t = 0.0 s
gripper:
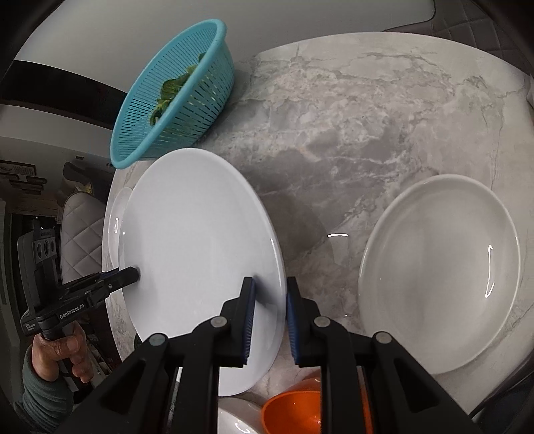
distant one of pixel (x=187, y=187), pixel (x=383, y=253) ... pixel (x=187, y=187)
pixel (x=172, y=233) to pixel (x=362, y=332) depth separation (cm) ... 4.2
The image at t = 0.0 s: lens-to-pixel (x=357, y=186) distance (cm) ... 15.1
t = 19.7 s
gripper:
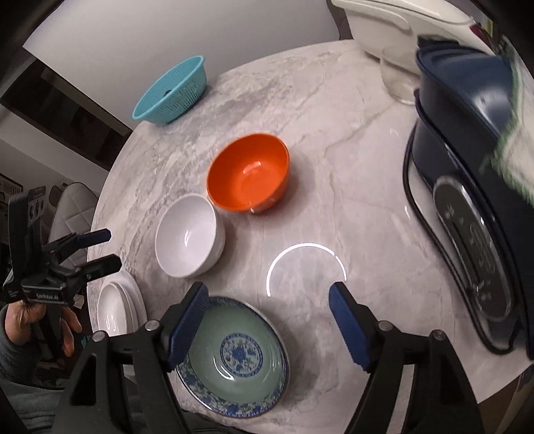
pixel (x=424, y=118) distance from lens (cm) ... 11.4
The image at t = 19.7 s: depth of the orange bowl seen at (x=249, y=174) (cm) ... 26.9
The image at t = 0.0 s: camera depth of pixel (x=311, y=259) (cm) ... 16.6
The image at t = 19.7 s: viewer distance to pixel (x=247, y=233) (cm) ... 25.5
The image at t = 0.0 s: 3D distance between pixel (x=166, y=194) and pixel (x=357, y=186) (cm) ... 16.9
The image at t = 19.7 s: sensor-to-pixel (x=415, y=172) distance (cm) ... 19.3
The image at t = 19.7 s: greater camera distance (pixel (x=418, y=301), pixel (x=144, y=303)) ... pixel (x=144, y=303)
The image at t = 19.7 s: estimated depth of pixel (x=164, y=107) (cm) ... 35.7
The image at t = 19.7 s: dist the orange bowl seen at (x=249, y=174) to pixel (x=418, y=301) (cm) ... 25.8
